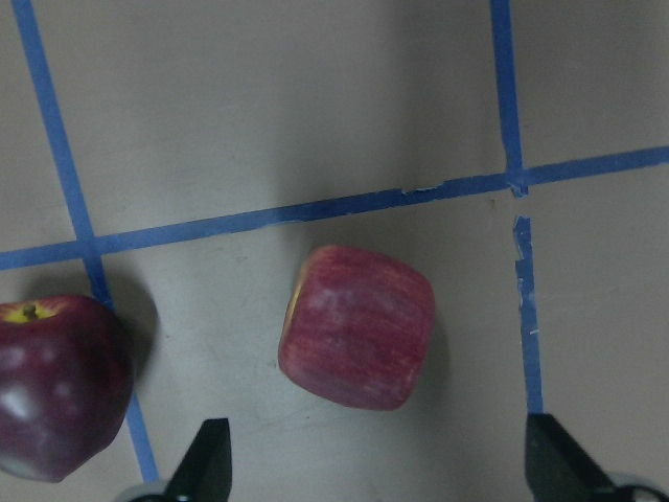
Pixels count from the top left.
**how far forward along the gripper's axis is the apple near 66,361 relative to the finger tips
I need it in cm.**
6.4cm.

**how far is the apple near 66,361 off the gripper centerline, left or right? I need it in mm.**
Left by 139mm.

